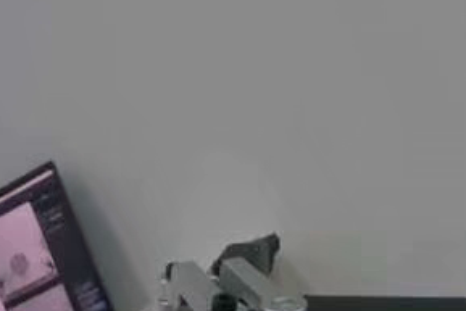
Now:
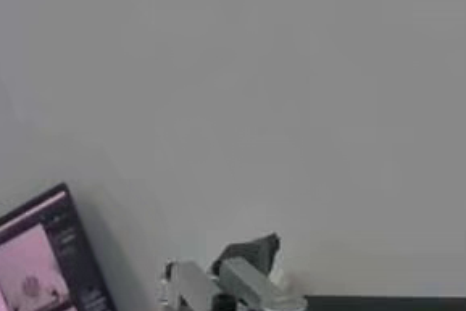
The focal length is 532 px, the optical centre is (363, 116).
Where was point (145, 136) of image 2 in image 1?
[133, 115]
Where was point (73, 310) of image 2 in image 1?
[60, 286]
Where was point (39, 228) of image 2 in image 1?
[27, 205]
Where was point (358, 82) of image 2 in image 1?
[344, 63]
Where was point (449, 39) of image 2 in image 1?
[434, 20]
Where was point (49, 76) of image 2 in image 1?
[35, 54]
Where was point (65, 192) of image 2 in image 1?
[52, 170]
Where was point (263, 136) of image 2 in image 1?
[250, 115]
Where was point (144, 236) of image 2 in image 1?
[131, 214]
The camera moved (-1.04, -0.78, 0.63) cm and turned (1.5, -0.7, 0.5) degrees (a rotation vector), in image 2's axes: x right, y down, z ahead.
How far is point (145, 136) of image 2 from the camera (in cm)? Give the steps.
Same point in image 1: (133, 115)
Lens distortion: small
Corrected for the turn = (133, 115) rotated by (-1.5, 0.7, -0.5) degrees = (141, 131)
Shift in y = 131 - 136 = -5 px, too small to triangulate
Depth ~ 75.8 cm
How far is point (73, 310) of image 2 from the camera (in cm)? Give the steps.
Same point in image 1: (60, 286)
Lens distortion: small
Corrected for the turn = (60, 286) rotated by (-1.5, 0.7, -0.5) degrees = (67, 303)
Shift in y = 303 - 310 = -7 px, too small to triangulate
Depth ~ 76.6 cm
